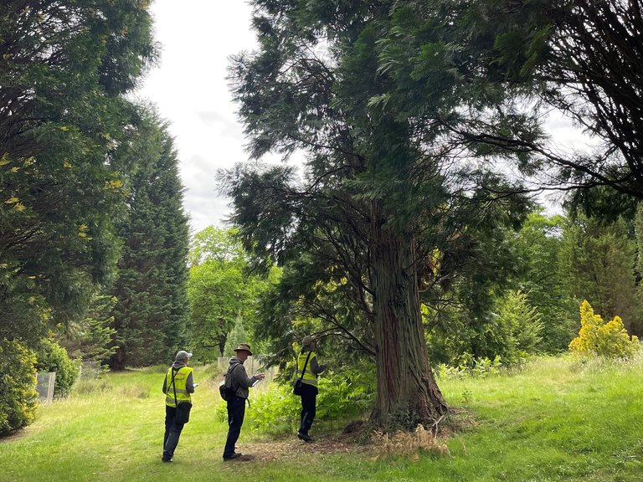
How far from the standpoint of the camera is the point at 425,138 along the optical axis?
5516mm

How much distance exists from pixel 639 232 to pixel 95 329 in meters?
25.1

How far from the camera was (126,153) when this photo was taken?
28.3ft

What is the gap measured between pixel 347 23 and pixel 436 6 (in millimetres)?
2577

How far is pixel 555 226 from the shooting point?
36.8m

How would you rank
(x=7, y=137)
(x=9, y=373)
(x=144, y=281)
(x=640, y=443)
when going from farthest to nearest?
(x=144, y=281) > (x=9, y=373) > (x=7, y=137) > (x=640, y=443)

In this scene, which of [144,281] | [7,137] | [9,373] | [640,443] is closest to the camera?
[640,443]

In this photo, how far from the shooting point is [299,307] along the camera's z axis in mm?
9008

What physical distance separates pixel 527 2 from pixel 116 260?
802 centimetres

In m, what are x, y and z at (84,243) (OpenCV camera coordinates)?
(-3.88, 0.05, 7.61)

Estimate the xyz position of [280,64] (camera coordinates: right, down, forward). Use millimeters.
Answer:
(-735, -3189, 8438)

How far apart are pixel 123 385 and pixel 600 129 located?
2099 centimetres

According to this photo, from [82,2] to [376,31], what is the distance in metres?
5.12

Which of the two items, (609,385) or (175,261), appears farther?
(175,261)

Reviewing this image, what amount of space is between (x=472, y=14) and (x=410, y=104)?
974 millimetres

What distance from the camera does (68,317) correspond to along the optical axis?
8680mm

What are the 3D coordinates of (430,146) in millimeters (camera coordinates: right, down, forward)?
(1315, -1144, 5613)

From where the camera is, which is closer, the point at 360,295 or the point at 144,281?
the point at 360,295

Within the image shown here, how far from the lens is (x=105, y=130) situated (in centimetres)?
774

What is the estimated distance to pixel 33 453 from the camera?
336 inches

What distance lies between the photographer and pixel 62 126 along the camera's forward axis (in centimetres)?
666

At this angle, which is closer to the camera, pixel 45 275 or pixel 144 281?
pixel 45 275

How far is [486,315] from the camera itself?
889 cm
